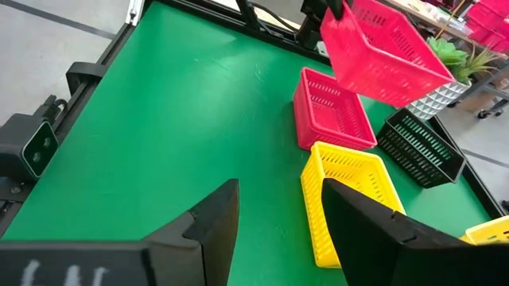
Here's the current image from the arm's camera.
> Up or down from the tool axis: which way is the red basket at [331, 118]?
down
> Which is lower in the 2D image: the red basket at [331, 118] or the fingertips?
the fingertips
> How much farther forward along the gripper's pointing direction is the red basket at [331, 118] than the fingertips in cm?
36.6
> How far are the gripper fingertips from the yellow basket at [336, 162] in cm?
26.5
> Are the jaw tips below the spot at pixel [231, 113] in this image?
yes
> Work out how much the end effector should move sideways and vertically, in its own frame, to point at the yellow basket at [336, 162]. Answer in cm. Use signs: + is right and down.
(9.9, 9.2)
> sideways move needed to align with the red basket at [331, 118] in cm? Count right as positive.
12.6
